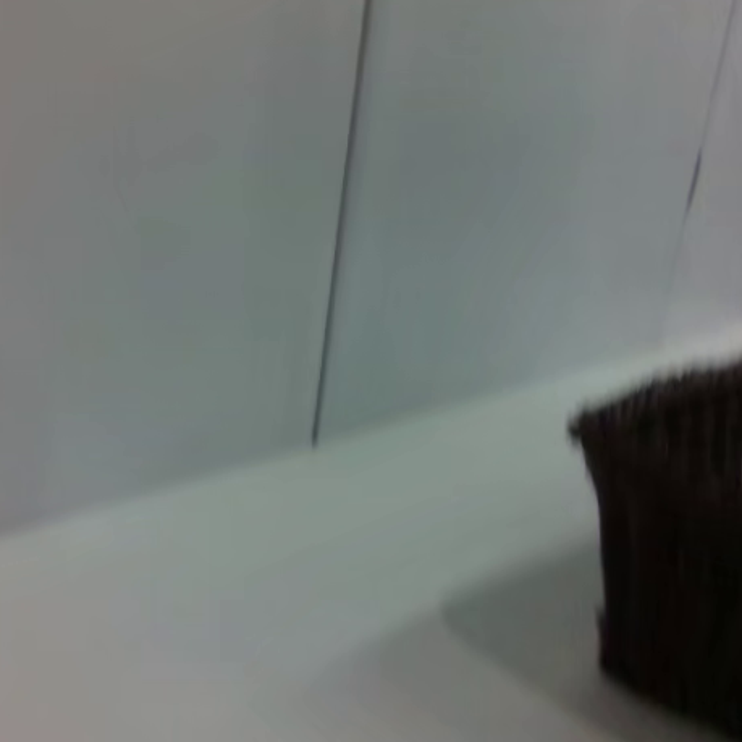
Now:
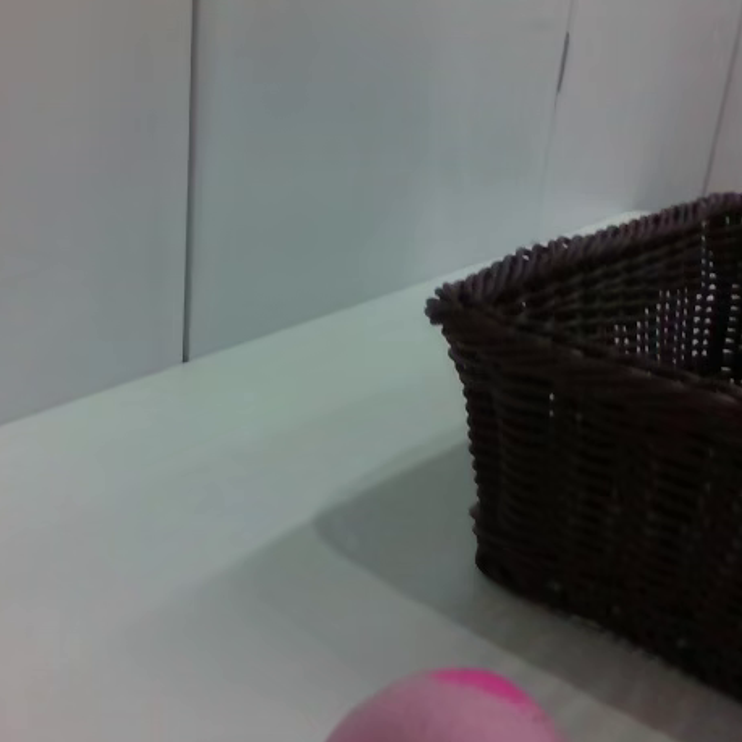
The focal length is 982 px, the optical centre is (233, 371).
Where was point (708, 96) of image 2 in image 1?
out of view
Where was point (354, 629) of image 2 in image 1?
[479, 714]
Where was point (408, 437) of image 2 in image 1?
[529, 534]
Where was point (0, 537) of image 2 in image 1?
[150, 595]
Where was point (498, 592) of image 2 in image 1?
[618, 692]
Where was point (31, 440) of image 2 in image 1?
[174, 507]
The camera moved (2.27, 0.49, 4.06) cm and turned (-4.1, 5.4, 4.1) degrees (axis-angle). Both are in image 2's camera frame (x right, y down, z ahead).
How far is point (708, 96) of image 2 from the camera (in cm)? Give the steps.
Match in image 1: out of view, so can't triangulate
Depth by eye ≈ 96.9 cm
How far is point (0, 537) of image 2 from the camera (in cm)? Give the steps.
Match in image 1: (150, 595)
Lens distortion: small
Without the rotation = (150, 595) rotated by (4.1, -5.4, -4.1) degrees = (71, 533)
Disparity in x = 71 - 0 = 71 px
Pixels from centre = 71 - 233 = -162 px
Depth = (focal length × move right - pixels from centre × move ahead) / disparity = (982 × 2.27 - (-162) × 4.06) / 71 = (2229.14 - (-657.72)) / 71 = 2886.86 / 71 = 40.7 cm
